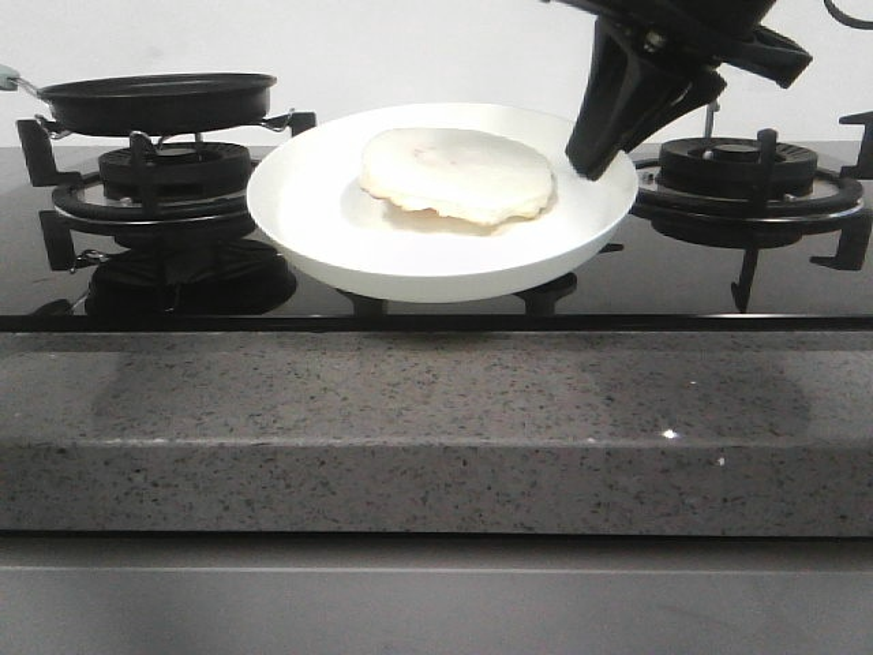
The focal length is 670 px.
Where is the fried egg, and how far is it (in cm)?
(483, 168), 53.6 cm
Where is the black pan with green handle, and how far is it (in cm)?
(135, 104), 42.9 cm
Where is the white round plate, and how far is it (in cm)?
(441, 202), 29.7 cm
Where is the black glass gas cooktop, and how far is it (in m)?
(741, 231), 0.440 m
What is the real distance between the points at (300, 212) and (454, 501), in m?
0.17
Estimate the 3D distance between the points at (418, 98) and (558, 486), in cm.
62.2
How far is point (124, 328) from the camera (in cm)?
31.4
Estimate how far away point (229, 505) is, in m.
0.24
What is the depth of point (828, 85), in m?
0.76
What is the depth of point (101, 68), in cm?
76.4
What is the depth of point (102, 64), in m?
0.76
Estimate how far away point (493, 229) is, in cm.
30.9
